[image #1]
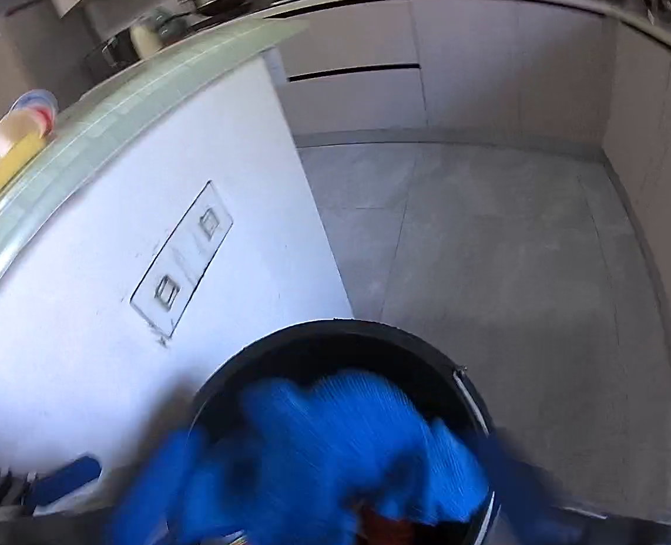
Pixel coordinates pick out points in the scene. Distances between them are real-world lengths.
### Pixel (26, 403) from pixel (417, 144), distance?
1.745 meters.

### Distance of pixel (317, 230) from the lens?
0.742 meters.

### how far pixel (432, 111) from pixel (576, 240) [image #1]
0.856 meters.

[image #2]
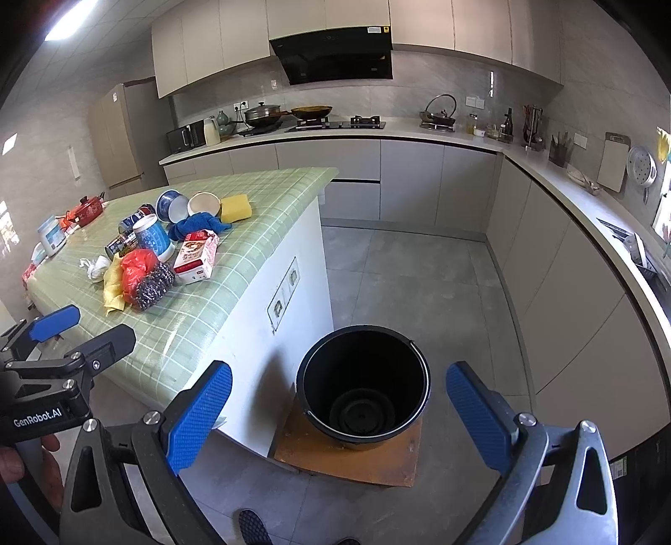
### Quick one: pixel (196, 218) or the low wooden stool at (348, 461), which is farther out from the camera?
The low wooden stool at (348, 461).

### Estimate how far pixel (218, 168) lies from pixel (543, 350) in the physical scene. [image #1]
0.903 meters.

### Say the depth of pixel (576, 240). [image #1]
1.075 meters.

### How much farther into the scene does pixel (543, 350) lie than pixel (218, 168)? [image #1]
0.435 meters.

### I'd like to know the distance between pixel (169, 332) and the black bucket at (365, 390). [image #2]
0.512 meters.

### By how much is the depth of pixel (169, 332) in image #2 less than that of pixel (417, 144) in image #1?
1.373 meters.

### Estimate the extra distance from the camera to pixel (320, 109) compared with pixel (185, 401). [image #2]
1.546 meters.

